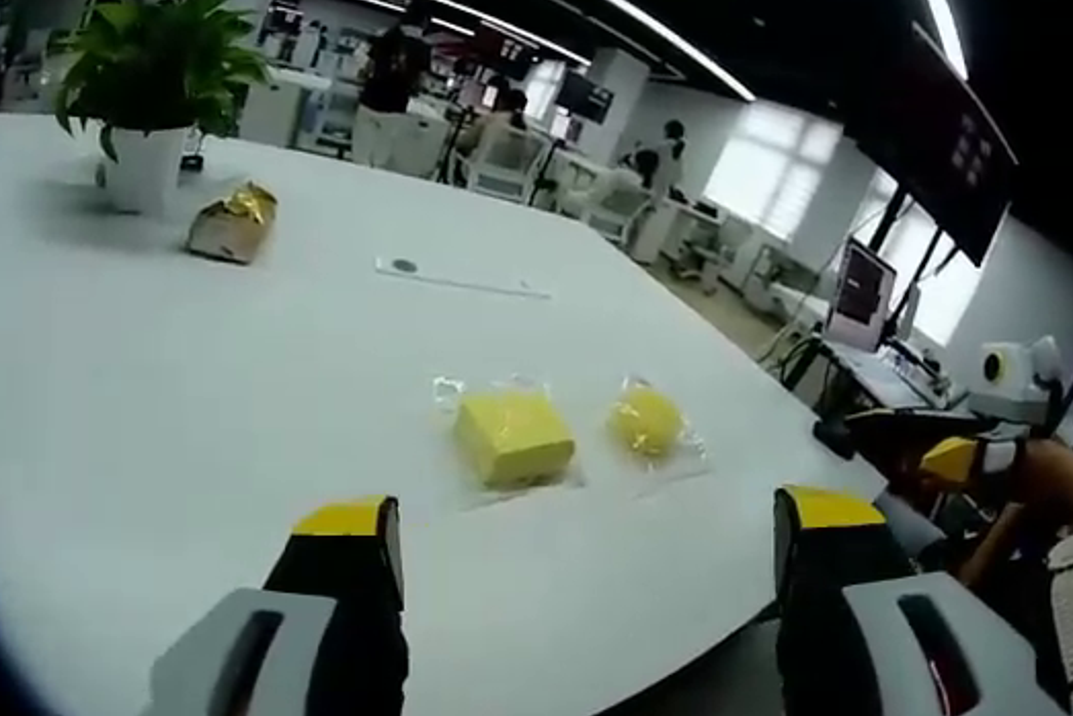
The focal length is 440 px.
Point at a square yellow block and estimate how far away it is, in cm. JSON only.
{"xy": [513, 435], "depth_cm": 33.9}
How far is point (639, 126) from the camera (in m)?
6.261
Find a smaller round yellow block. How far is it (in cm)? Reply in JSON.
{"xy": [647, 419], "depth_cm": 45.1}
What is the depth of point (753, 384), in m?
0.773
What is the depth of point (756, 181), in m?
5.279
